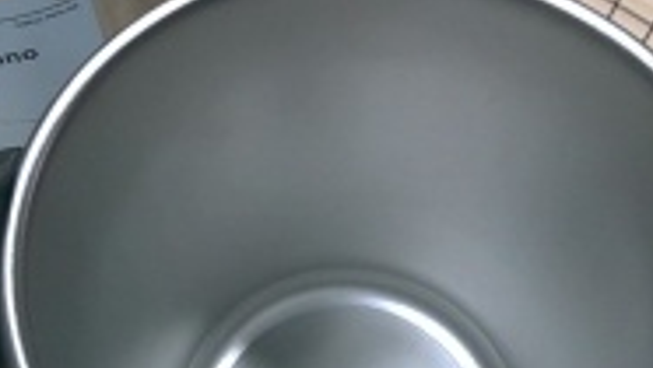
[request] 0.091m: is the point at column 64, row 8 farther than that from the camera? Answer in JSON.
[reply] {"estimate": true}
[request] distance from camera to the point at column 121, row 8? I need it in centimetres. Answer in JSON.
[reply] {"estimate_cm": 17.9}
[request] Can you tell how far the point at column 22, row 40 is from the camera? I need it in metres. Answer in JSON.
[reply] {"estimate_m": 0.168}
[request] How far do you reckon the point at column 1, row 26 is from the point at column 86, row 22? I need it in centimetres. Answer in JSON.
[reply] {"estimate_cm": 1.9}
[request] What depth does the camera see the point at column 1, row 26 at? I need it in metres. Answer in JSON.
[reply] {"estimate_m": 0.163}
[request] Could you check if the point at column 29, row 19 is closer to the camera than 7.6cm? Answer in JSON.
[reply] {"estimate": false}
